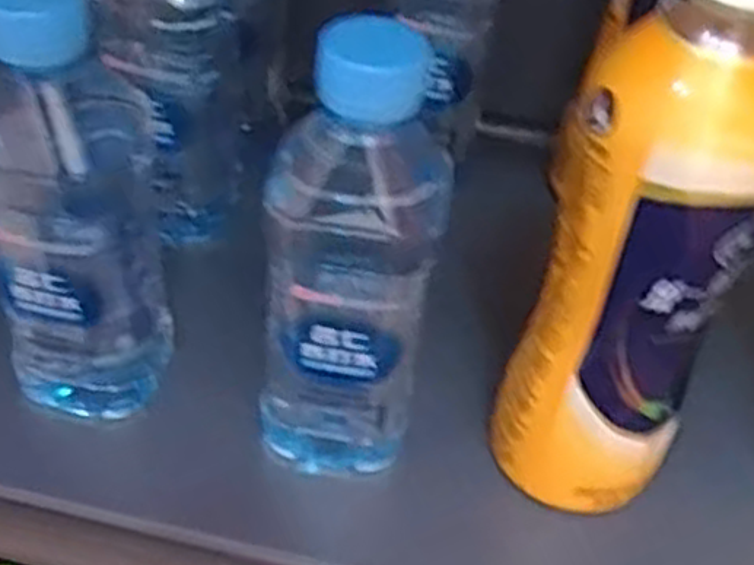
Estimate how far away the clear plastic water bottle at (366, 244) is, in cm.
34.1
